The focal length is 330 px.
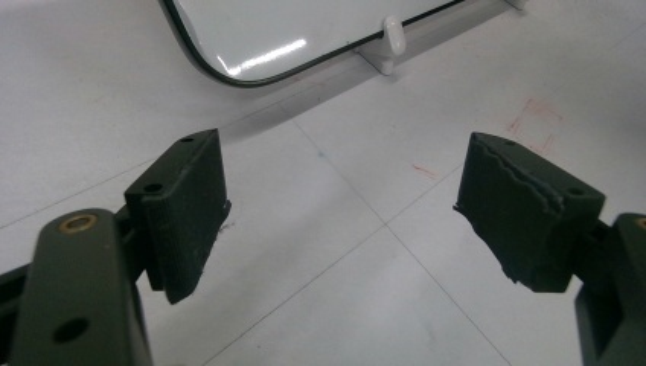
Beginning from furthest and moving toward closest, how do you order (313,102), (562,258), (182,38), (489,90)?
(489,90)
(313,102)
(182,38)
(562,258)

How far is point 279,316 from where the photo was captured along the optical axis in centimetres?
13.4

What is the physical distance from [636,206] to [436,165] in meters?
0.125

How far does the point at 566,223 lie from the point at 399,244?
0.299 ft

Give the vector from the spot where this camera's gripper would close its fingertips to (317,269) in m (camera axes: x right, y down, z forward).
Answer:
(-0.007, 0.043, 0.039)

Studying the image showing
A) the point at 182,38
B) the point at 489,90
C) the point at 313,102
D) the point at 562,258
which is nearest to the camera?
the point at 562,258

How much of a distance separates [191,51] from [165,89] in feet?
0.184

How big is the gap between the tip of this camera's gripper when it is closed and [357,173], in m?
0.069

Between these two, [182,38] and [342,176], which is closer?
[182,38]

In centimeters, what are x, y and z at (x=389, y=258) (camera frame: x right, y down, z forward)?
(3.1, 3.5, 15.4)

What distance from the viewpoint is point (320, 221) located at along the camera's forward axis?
15.8 centimetres

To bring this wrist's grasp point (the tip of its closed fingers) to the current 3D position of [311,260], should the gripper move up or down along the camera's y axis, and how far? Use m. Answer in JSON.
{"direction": "down", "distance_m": 0.039}

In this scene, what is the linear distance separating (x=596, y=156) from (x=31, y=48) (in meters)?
0.347

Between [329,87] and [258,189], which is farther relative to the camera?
[329,87]

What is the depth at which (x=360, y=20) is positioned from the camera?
0.604 feet

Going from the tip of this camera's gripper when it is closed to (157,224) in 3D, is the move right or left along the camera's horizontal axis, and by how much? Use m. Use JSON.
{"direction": "left", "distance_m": 0.042}

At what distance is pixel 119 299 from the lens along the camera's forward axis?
0.055 metres

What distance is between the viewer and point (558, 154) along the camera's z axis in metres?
0.206

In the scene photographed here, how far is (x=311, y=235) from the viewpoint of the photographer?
0.154m

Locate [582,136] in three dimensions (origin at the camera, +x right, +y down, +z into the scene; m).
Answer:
(0.173, -0.031, 0.219)

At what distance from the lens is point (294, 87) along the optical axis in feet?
0.656

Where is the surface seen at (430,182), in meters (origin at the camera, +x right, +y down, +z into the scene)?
(0.058, -0.001, 0.180)

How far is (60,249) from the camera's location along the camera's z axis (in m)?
0.063

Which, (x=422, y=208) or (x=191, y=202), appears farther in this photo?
(x=422, y=208)

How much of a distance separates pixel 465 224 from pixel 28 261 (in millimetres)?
195

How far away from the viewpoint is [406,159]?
185 mm

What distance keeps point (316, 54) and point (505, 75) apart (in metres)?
0.150
